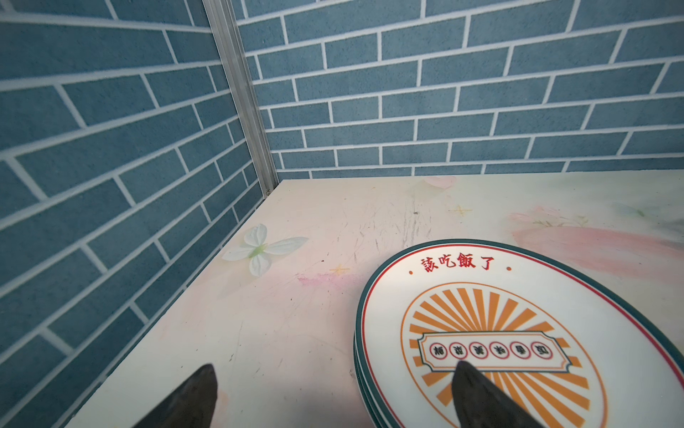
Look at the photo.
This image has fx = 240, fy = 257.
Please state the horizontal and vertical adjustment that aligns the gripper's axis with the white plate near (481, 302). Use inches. 4.8 in right, 1.7 in down
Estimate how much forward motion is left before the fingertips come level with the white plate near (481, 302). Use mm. 86 mm
